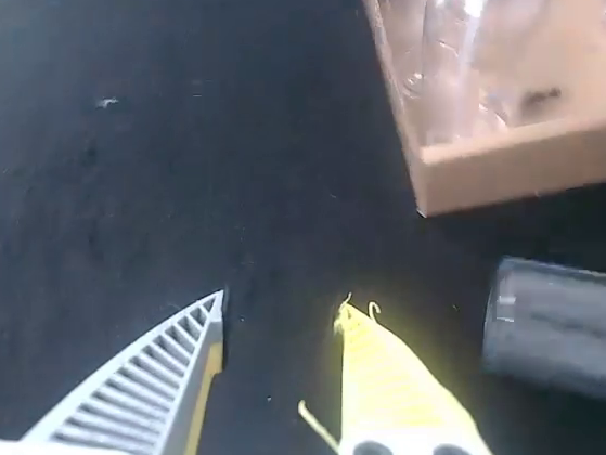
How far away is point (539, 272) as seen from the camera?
0.634ft

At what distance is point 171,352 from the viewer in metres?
0.102

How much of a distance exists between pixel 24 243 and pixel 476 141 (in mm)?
260

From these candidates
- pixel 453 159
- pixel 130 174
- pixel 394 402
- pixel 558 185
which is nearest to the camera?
pixel 394 402

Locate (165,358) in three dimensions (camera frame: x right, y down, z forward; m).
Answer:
(-0.028, 0.027, 0.100)

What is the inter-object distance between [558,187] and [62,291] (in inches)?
10.15

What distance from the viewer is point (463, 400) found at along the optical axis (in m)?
0.206

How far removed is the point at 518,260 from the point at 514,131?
53mm

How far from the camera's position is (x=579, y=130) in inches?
7.04

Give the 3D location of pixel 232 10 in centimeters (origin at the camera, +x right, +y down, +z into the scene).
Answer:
(-4.8, -14.7, 32.7)

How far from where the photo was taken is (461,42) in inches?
6.82

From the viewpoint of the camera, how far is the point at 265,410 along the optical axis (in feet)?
0.726

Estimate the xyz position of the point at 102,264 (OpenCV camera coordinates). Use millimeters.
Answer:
(-112, 21, 272)

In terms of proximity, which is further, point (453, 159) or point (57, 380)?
point (57, 380)

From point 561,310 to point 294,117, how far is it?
0.165 meters

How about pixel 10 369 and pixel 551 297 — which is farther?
pixel 10 369

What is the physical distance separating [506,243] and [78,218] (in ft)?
0.768

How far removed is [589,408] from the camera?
0.639 feet

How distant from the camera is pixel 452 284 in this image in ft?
0.737

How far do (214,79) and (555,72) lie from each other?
0.624 ft

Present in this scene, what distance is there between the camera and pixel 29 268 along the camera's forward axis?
283 millimetres

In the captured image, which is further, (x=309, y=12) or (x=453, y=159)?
(x=309, y=12)

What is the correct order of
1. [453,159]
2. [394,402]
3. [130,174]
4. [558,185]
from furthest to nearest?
[130,174] > [558,185] > [453,159] > [394,402]
